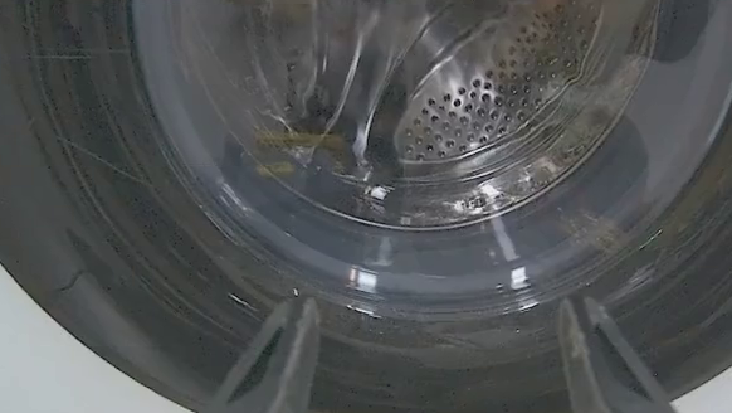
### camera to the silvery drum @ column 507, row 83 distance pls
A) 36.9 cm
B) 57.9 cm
A

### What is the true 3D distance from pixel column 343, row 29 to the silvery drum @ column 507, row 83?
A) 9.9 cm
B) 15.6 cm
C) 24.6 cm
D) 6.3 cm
A

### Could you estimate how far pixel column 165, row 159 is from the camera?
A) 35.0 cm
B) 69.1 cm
A

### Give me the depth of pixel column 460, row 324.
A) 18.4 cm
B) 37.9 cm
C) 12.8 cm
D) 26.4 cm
B

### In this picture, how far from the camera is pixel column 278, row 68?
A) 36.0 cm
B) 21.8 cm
A

